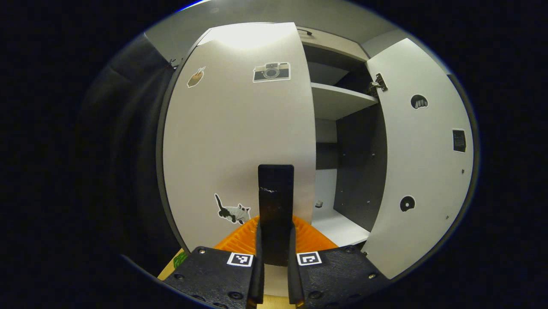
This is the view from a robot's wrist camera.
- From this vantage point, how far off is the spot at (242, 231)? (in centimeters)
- About 11.0 centimeters.
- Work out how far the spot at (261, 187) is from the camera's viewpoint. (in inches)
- About 4.8 inches.
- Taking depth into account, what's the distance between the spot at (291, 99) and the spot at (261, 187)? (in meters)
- About 0.130 meters.
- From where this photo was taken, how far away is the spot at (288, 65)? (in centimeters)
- About 16.4 centimeters.
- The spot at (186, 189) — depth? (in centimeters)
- About 18.9 centimeters.
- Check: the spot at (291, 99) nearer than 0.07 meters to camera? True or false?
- False.
